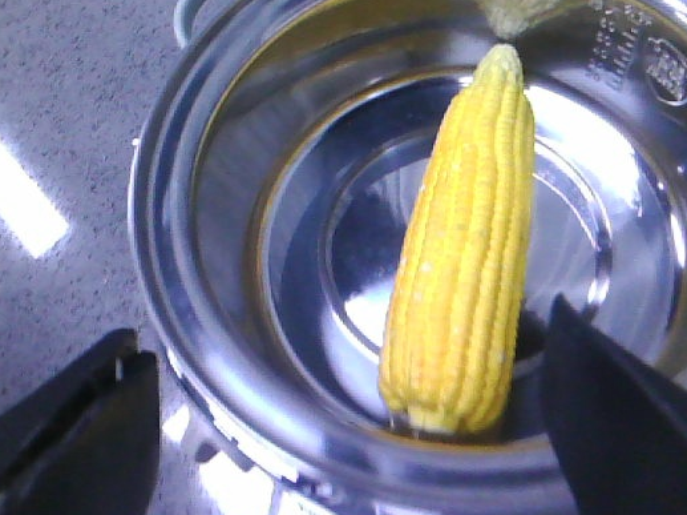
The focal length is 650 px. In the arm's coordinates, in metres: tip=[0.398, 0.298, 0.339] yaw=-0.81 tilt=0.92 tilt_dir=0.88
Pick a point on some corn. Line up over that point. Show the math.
Corn: pixel (449, 337)
Where the gripper would land: (396, 457)
Error right in the image ≈ 0.019 m
Error up in the image ≈ 0.046 m
Image right, in the arm's axes = (cos(yaw), sin(yaw)) = (cos(-0.81), sin(-0.81)) = (0.689, -0.724)
Image up, in the arm's axes = (-sin(yaw), cos(yaw)) = (0.724, 0.689)
Move = error right * image right + error up * image up = 0.019 * (0.689, -0.724) + 0.046 * (0.724, 0.689) = (0.046, 0.018) m
Goal = tip + move = (0.398, 0.298) + (0.046, 0.018) = (0.444, 0.316) m
Distance to move = sqrt(0.046^2 + 0.018^2) = 0.049 m
Lined up already (within 0.02 m)? 0.049 >= 0.02, so no
